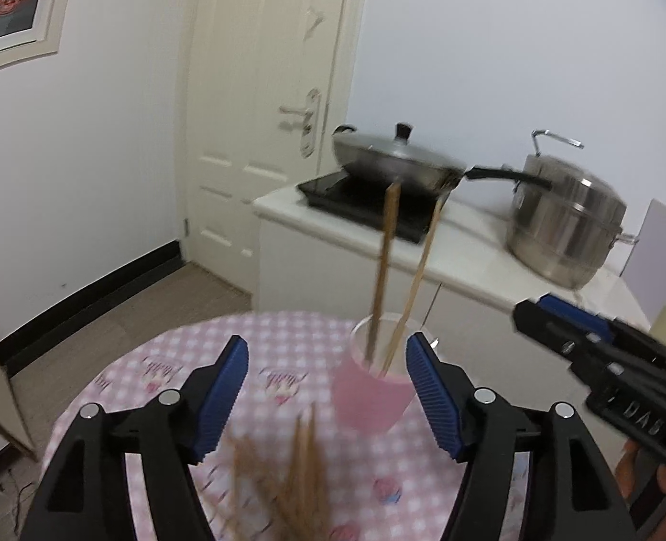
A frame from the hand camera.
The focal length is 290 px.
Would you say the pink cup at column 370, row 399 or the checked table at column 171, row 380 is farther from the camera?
The checked table

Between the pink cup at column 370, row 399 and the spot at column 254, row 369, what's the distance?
About 0.16 m

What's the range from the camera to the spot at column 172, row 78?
About 1.12 m

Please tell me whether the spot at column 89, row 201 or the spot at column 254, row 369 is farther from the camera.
The spot at column 89, row 201

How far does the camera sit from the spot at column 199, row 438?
About 0.06 m

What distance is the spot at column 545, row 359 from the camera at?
About 0.41 m

